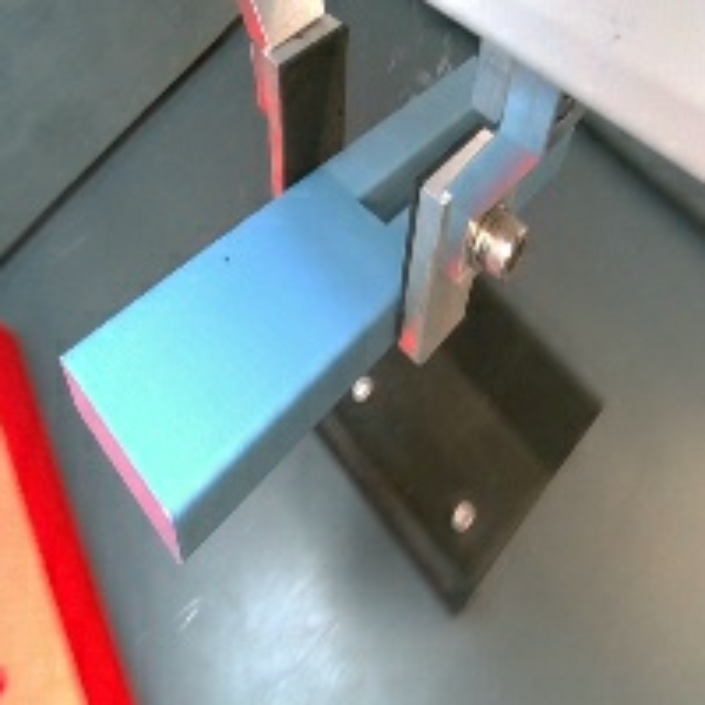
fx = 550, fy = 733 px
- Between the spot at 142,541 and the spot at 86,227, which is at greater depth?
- The spot at 86,227
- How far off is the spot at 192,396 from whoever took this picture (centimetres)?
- 11.1 cm
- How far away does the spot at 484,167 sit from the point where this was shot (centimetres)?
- 11.3 cm
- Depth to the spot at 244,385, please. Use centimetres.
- 11.5 cm
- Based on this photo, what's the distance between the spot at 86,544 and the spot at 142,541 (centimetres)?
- 3.5 cm
